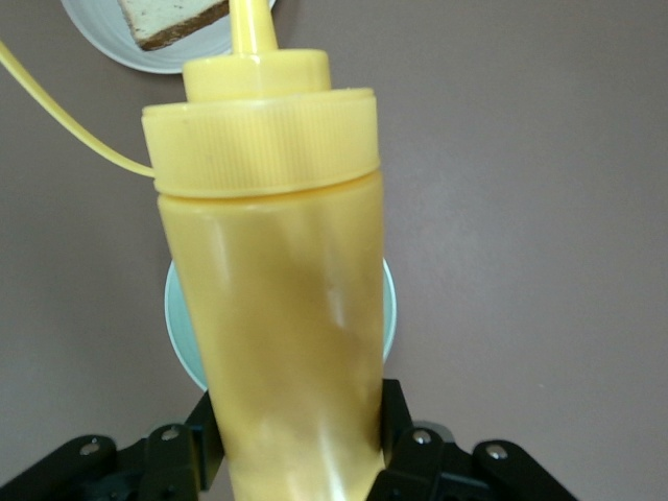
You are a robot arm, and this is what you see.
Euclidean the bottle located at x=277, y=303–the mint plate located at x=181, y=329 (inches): 12.3
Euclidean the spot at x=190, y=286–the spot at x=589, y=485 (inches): 16.7
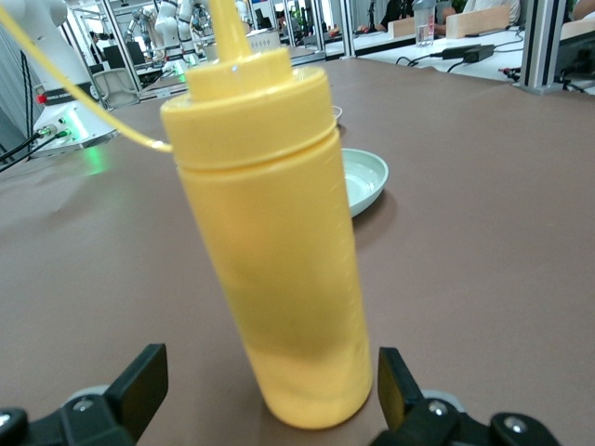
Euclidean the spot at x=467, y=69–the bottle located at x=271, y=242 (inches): 39.6
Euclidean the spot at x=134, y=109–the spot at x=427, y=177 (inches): 55.3
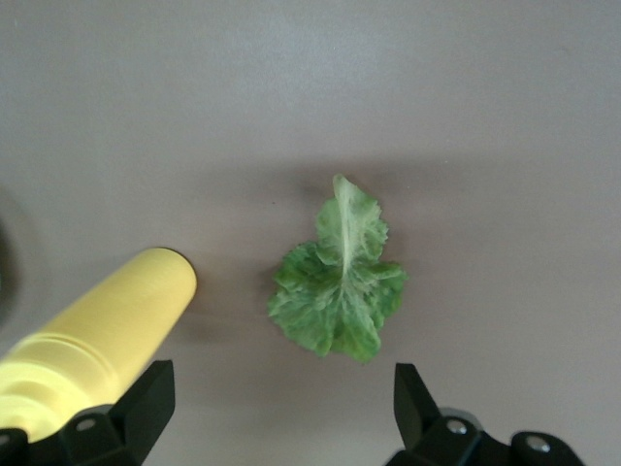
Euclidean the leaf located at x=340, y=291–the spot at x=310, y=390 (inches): 5.1
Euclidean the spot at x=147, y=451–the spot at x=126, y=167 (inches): 10.1
